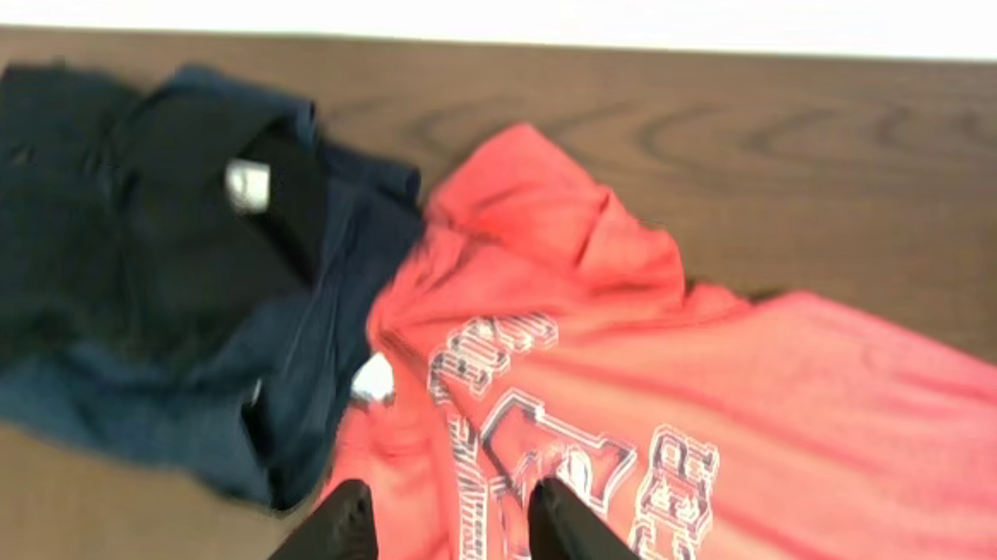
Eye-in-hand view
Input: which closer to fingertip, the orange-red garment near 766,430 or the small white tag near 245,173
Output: small white tag
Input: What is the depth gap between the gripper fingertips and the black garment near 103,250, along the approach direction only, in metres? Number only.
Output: 0.211
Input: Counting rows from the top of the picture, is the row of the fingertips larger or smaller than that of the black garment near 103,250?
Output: larger
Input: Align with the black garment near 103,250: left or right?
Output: left
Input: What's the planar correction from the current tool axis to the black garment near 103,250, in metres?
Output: 0.189 left; 0.031 down
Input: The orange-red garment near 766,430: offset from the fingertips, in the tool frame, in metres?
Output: 0.245 right; 0.202 down; 0.274 forward
